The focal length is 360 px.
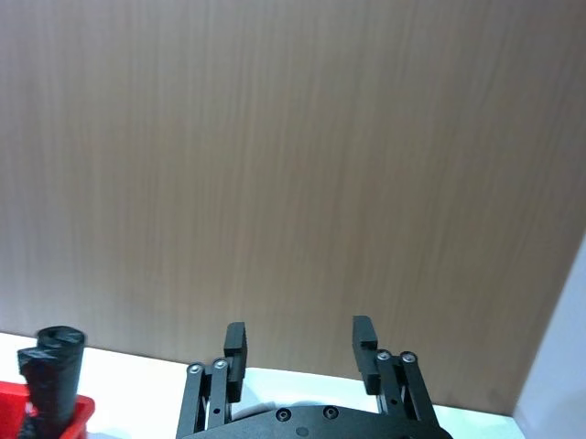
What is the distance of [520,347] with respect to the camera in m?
0.523

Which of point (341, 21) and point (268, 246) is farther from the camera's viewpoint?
point (268, 246)

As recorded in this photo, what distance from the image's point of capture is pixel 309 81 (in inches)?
17.29

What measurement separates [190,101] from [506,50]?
381 mm

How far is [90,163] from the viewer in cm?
49.4

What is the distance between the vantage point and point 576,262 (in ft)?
1.561

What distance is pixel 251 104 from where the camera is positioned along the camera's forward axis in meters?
0.454

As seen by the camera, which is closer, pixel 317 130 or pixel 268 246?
pixel 317 130

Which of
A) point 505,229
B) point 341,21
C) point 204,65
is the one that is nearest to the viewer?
point 341,21

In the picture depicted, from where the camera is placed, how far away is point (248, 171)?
47.9 centimetres

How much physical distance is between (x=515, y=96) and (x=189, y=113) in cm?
39.8

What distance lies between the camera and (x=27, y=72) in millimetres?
465

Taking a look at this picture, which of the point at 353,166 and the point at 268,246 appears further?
the point at 268,246

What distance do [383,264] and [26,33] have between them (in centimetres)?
55.2

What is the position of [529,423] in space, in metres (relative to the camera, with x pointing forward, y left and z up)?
(0.520, -0.347, -0.297)

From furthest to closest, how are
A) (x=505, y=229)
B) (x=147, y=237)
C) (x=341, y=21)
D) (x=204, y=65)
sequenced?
(x=147, y=237), (x=505, y=229), (x=204, y=65), (x=341, y=21)

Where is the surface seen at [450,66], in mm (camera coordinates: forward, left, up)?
(420, -186, 181)

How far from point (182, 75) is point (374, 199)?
0.956 ft

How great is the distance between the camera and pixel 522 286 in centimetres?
49.5

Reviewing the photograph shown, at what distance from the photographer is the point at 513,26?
1.320 feet

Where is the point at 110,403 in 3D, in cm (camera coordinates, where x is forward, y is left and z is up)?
(48.6, 24.6, -25.1)

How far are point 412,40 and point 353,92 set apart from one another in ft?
0.284

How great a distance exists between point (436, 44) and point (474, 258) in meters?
0.279
